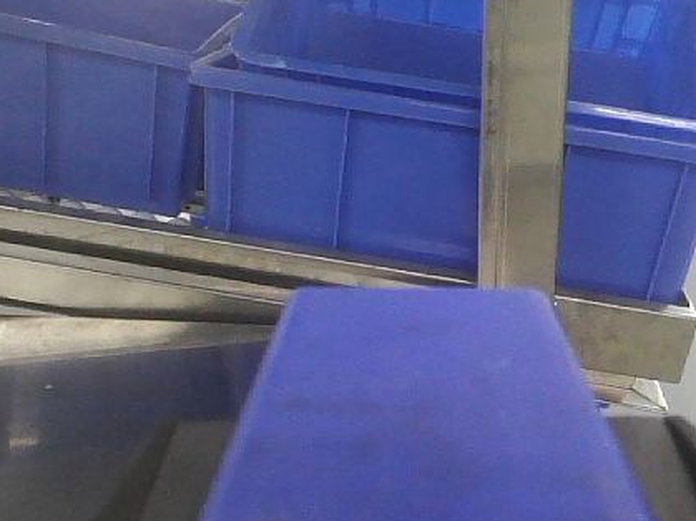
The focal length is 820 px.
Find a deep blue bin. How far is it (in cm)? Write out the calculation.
Location: (426, 506)
Opposite edges: (215, 482), (635, 482)
Size in the image = 635 - 215 = 420 px
Real size ~ 3.9 cm
Distance from the camera = focal length * real size / size in the image = 820 * 3.9 / 420 = 7.6 cm
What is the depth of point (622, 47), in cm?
97.0
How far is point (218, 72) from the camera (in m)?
0.695
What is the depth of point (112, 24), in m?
0.965
